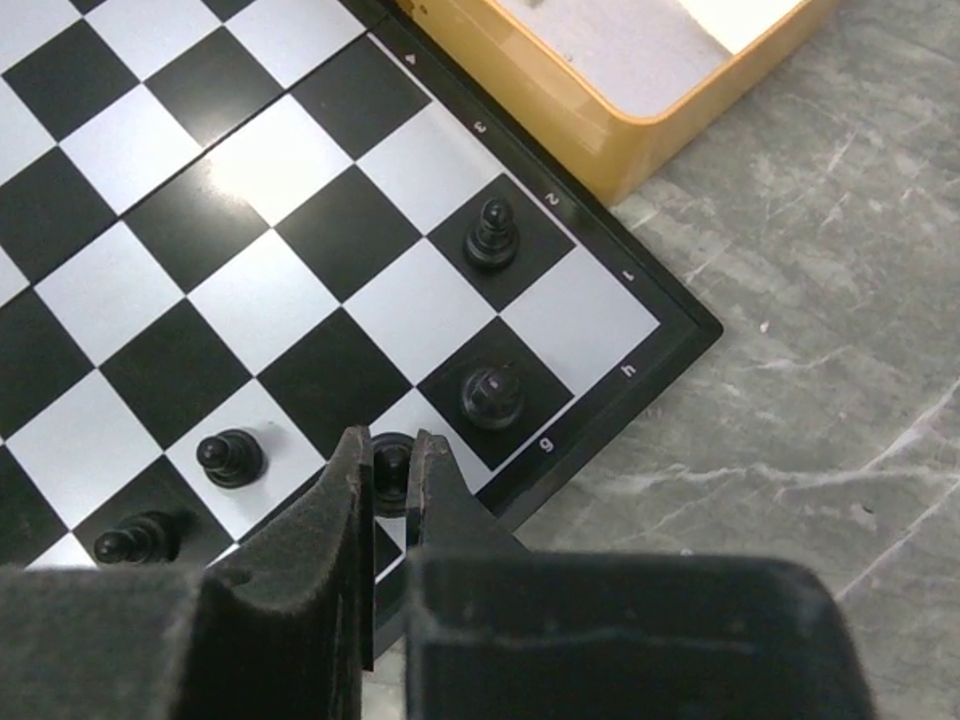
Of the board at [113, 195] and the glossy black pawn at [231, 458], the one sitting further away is the board.
